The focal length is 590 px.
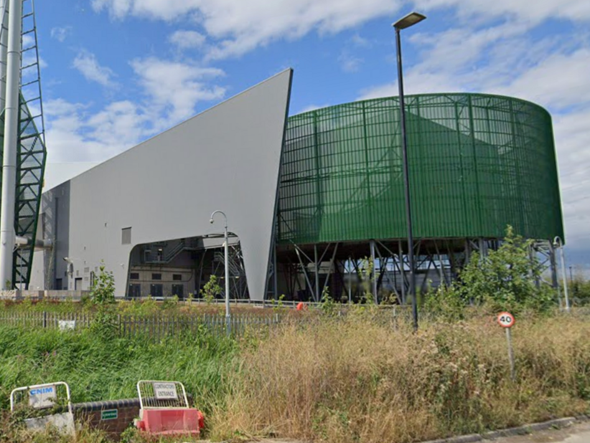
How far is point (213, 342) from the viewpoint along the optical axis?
14.4m

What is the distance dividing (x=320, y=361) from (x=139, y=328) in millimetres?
6680

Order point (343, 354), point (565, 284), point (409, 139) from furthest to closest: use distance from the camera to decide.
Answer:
point (409, 139) > point (565, 284) > point (343, 354)

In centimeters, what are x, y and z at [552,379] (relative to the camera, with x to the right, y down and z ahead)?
(479, 296, 1202)

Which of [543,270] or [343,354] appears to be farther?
[543,270]

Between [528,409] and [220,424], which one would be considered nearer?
[220,424]

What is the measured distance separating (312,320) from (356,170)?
3643cm

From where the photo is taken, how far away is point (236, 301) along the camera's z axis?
42517mm

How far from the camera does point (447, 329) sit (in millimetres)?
10709

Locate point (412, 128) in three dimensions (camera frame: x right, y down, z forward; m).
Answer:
(9.08, -7.40, 47.94)

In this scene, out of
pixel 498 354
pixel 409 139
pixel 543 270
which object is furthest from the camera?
pixel 409 139

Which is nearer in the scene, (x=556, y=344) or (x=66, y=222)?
(x=556, y=344)

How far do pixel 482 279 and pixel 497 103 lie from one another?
116ft

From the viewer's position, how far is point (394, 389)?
927cm

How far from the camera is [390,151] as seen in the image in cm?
4772

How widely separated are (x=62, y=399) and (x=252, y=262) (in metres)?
36.6

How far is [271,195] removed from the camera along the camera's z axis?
1734 inches

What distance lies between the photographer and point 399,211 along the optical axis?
47.2 meters

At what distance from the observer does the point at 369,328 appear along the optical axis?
10.8 metres

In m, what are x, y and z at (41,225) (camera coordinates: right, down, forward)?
(-32.12, 0.52, 71.40)

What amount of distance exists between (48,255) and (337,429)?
69197 mm

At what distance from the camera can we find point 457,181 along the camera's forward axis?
157 feet

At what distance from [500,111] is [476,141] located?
3387mm
